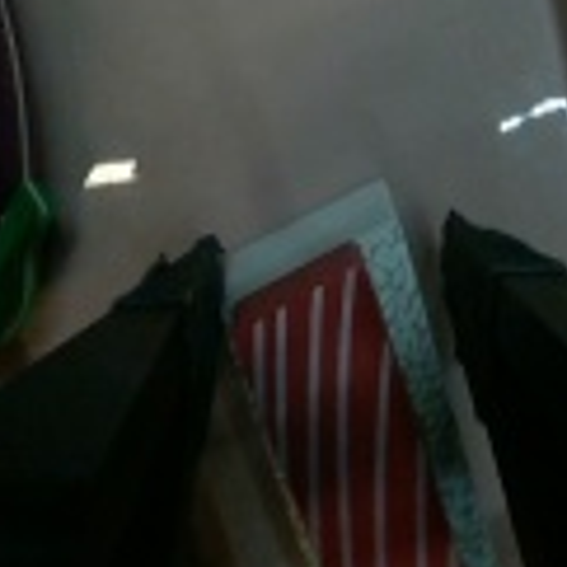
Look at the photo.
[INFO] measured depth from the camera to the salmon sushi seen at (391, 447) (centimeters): 14.2
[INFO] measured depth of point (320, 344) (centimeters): 13.8
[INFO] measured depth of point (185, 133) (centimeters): 16.0
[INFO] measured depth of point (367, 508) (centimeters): 14.4
